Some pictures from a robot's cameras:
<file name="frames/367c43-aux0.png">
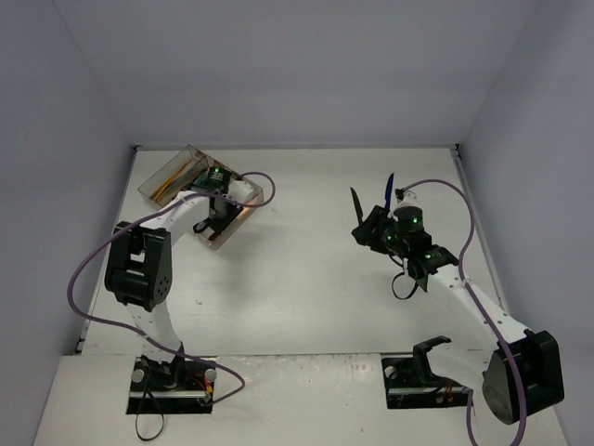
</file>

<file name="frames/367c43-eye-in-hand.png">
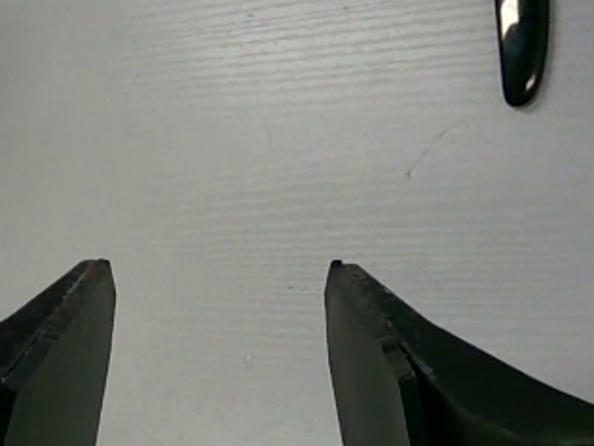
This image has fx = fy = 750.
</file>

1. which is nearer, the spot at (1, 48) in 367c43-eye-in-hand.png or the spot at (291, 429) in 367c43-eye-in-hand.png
the spot at (291, 429) in 367c43-eye-in-hand.png
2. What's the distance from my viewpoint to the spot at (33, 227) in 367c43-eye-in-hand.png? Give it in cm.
34.7 cm
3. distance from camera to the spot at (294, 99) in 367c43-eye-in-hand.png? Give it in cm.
28.8 cm
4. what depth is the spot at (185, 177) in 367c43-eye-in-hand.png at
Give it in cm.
31.0 cm
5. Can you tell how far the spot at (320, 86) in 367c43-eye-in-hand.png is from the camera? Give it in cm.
28.3 cm
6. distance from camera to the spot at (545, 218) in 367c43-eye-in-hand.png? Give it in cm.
25.1 cm
